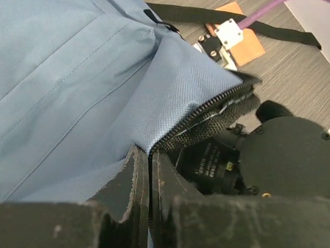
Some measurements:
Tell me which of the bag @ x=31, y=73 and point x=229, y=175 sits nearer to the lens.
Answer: point x=229, y=175
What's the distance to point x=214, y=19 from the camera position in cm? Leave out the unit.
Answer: 48.4
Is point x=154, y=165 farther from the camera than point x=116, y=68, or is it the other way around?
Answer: point x=116, y=68
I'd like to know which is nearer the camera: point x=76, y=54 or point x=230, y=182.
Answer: point x=230, y=182
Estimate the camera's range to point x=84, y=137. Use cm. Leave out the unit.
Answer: 31.2
